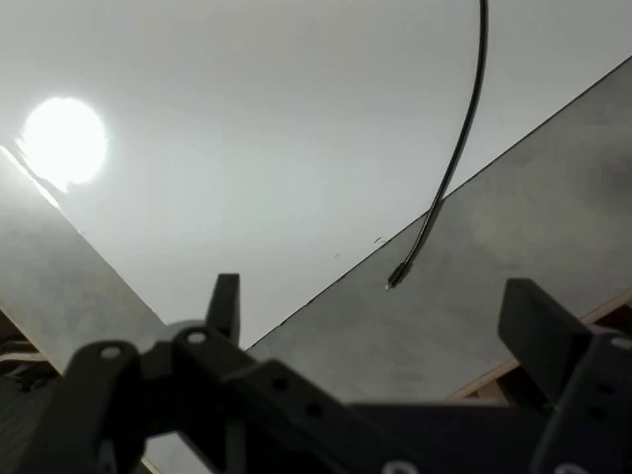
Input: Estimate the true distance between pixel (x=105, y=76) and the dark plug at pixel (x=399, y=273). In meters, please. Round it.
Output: 0.30
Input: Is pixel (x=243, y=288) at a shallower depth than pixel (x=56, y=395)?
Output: No.
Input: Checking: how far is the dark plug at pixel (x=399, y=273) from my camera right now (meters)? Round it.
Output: 0.41
